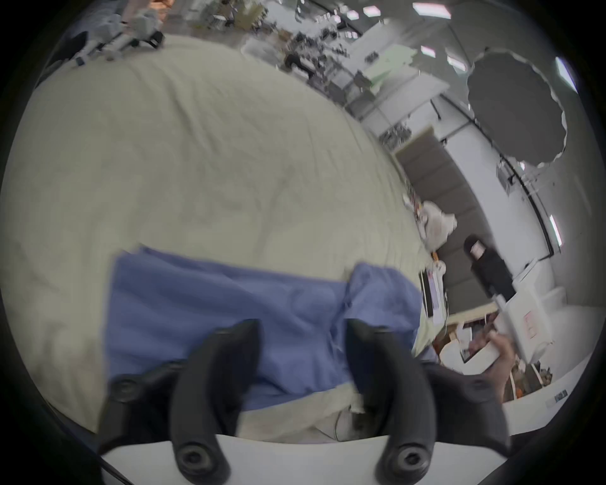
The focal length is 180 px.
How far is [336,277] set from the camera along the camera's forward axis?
264 millimetres

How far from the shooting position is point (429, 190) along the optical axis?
876mm

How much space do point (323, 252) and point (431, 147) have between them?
118.5 centimetres

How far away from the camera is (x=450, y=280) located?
0.710 m

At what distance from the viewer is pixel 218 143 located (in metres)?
0.216

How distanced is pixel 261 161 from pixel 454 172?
43.10 inches

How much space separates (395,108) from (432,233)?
107.57 inches

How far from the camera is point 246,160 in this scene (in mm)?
237

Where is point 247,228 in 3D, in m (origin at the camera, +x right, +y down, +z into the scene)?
(-0.064, -0.017, 0.201)

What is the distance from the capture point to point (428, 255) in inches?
26.81

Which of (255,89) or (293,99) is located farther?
(293,99)

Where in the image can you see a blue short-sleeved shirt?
(213, 304)

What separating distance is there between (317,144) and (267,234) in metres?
0.308

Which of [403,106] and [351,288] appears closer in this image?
[351,288]

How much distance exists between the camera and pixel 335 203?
1.109ft

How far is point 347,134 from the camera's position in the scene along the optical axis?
0.606 m

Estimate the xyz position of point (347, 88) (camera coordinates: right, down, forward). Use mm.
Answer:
(1114, -3868, 3279)

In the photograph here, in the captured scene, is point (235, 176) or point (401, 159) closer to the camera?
point (235, 176)
